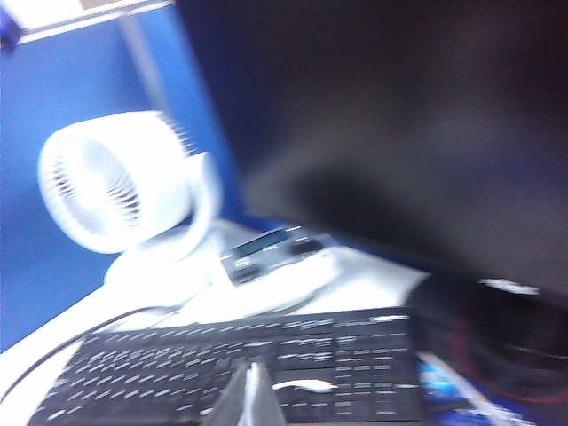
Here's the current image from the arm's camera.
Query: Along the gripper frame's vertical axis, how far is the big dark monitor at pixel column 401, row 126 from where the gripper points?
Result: Down by 0.8 inches
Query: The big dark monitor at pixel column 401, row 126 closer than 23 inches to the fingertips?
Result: Yes
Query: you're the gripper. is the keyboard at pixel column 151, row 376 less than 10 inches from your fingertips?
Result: No
